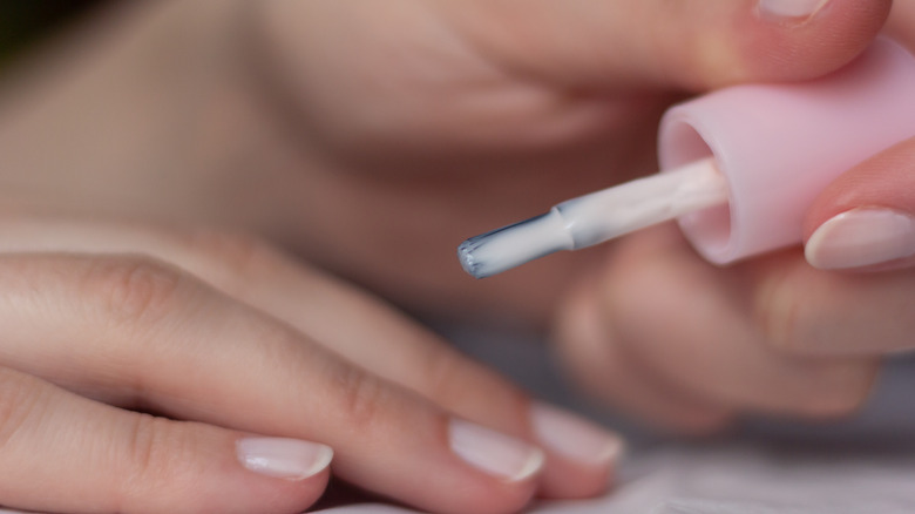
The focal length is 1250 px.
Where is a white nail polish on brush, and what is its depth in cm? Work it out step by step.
Location: (596, 217)
Endpoints: (462, 262), (723, 177)
Apparent size = √((723 − 462)² + (262 − 177)²) = 274 px
Actual size ≈ 3.0 cm
Distance from the camera = focal length × actual size / apparent size = 1250 × 3.0 / 274 = 13.7 cm
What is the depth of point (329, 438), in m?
0.151
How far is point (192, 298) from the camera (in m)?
0.158
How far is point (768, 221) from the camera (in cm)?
13.9
